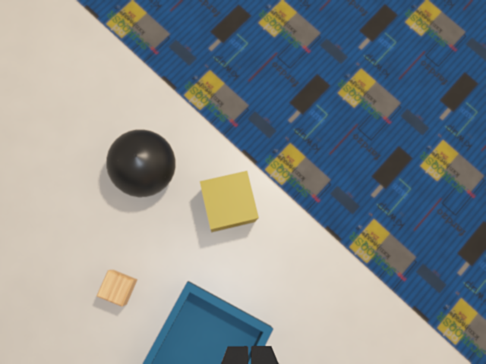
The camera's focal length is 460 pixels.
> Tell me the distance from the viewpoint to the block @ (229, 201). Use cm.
Close to 43.1 centimetres.
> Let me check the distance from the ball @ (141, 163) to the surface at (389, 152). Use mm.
Estimated: 1160 millimetres.
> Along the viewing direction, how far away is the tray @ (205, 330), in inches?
That's 17.8 inches.
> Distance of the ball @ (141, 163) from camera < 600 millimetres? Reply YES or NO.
YES
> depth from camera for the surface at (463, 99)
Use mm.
Depth: 1475 millimetres.
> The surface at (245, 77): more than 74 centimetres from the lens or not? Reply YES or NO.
YES
